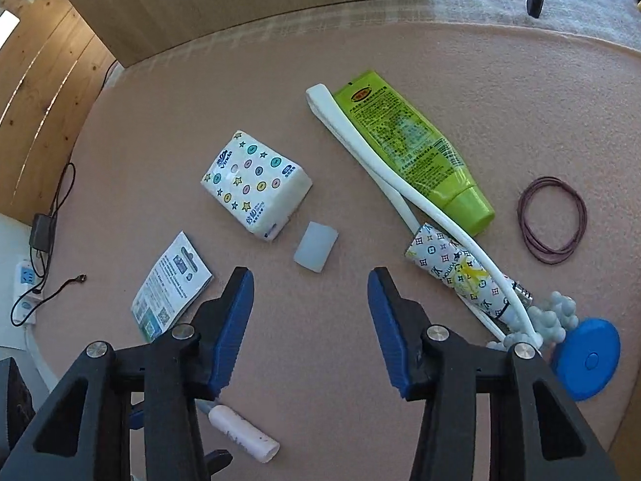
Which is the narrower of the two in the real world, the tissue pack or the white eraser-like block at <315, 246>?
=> The white eraser-like block
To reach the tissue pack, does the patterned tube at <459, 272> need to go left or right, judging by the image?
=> Left
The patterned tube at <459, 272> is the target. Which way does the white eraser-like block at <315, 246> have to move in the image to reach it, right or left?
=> Right
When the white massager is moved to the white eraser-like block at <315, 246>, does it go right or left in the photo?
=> Left
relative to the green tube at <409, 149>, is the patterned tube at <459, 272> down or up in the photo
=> Down
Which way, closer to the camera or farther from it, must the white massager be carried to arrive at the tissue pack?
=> Farther
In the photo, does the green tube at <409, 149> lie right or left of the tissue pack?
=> Right
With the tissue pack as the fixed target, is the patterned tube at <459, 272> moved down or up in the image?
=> Up
